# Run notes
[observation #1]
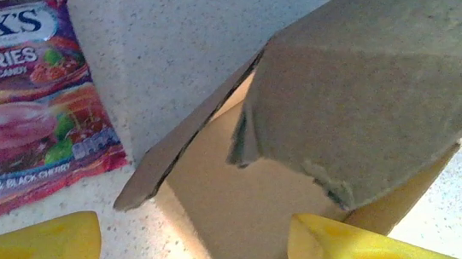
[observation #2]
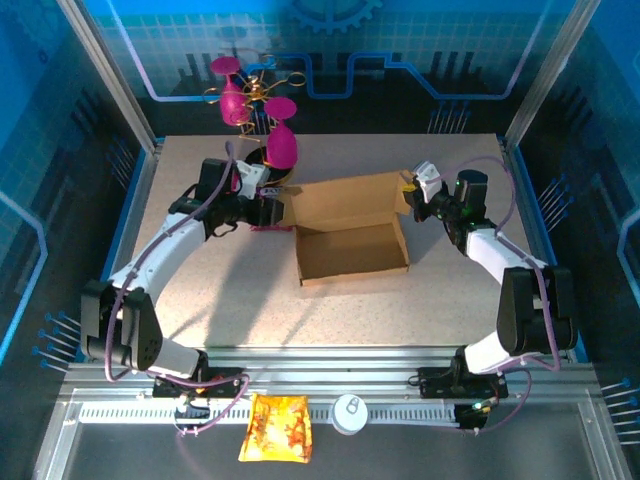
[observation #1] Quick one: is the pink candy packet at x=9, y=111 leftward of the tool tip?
Yes
